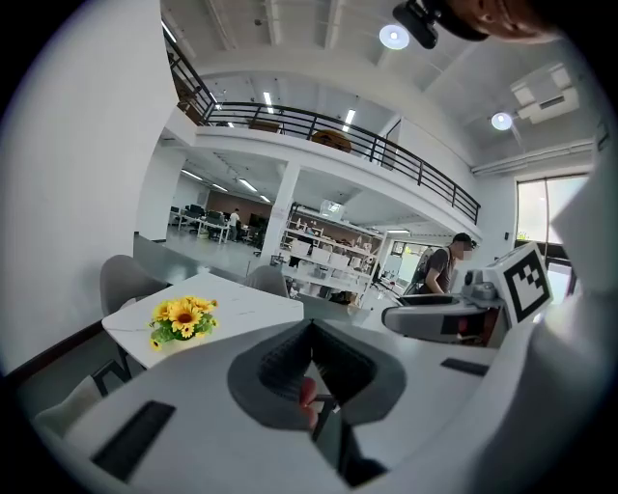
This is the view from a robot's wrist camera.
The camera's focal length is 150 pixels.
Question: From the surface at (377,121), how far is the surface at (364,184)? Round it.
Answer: around 3.5 m

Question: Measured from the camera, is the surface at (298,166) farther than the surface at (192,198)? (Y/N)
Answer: N

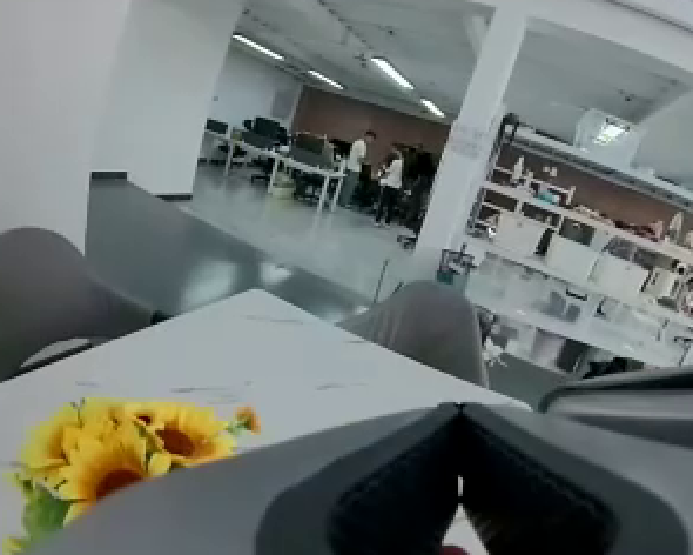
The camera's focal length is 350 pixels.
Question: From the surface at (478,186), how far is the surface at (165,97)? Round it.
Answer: around 3.8 m

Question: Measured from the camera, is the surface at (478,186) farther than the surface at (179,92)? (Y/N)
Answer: N

